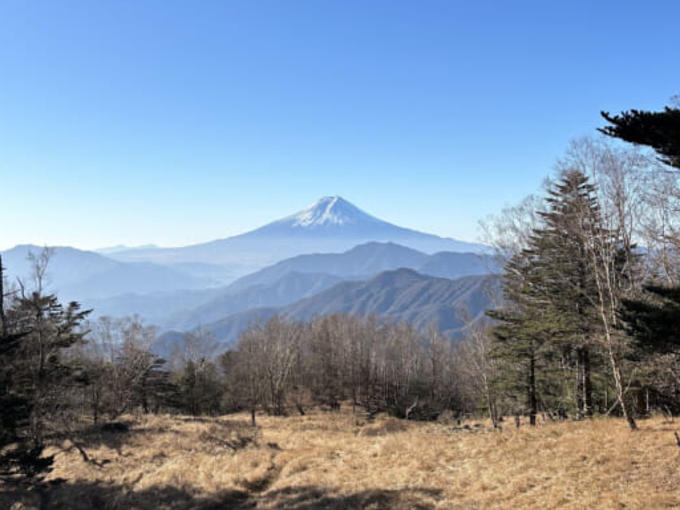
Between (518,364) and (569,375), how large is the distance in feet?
11.1

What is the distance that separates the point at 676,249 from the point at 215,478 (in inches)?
737

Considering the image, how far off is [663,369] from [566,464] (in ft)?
13.9

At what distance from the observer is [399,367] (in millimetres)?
57858

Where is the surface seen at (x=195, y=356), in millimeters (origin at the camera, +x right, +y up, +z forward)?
(-16218, -11456, 43678)

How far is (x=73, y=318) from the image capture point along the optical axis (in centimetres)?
2728

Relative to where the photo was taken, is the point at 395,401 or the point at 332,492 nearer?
the point at 332,492

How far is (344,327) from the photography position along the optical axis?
213 feet

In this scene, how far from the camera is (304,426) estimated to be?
101 feet

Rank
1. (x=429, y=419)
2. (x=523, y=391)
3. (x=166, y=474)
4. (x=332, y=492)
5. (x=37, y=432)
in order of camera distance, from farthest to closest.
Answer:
(x=429, y=419)
(x=523, y=391)
(x=37, y=432)
(x=166, y=474)
(x=332, y=492)

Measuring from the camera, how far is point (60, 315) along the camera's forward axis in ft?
82.7

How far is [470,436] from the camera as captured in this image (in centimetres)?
1739

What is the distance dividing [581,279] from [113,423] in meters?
30.6

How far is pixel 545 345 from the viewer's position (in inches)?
765

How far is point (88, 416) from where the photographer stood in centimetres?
3632

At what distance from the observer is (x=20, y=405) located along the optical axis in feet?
42.7

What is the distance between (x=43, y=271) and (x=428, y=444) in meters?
21.4

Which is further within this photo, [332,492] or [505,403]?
[505,403]

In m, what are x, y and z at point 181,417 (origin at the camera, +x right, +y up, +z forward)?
(-13.37, -13.71, 32.62)

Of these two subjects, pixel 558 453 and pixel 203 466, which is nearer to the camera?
pixel 558 453

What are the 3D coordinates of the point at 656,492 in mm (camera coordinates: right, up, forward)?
(6907, -5186, 8781)

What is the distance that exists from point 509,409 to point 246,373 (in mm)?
29332

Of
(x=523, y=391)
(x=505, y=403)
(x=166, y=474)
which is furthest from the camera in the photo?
(x=505, y=403)
